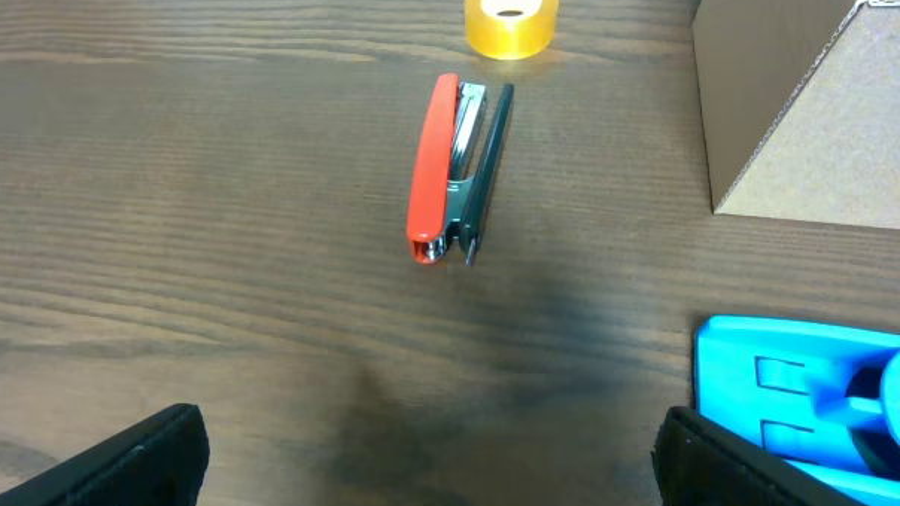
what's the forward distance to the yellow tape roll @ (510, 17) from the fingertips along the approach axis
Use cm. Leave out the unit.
21.8
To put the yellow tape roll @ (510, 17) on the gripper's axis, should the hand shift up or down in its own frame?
up
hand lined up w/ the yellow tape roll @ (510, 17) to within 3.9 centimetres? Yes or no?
No.
